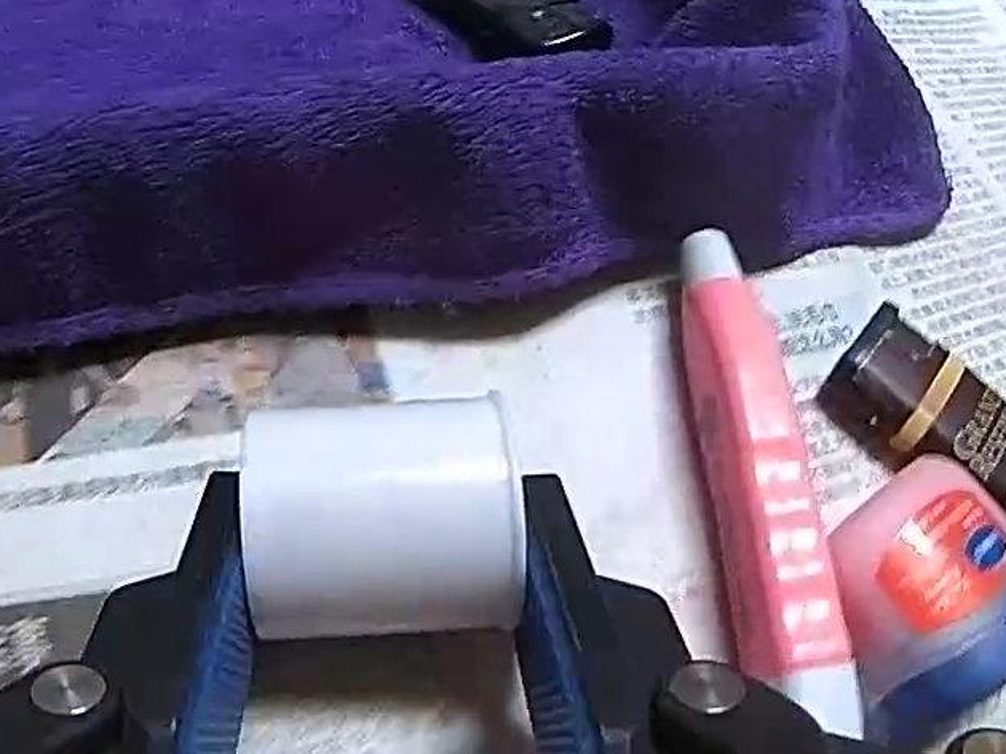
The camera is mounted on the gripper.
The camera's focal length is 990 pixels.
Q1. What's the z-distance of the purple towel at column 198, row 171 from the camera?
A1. Approx. 128 mm

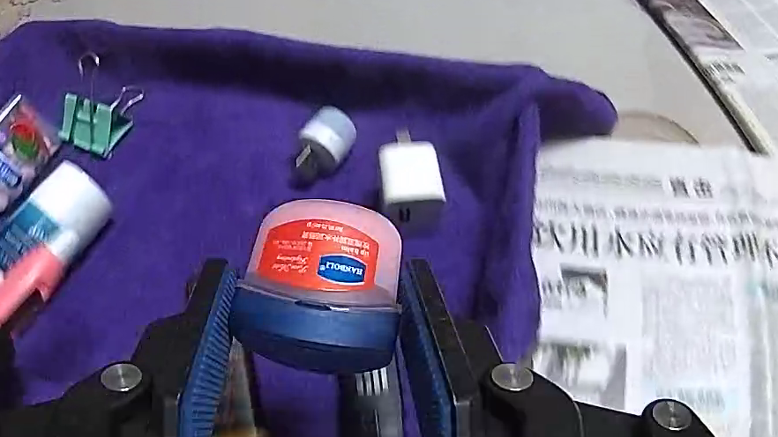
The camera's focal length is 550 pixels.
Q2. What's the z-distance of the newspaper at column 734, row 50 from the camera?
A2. Approx. 286 mm

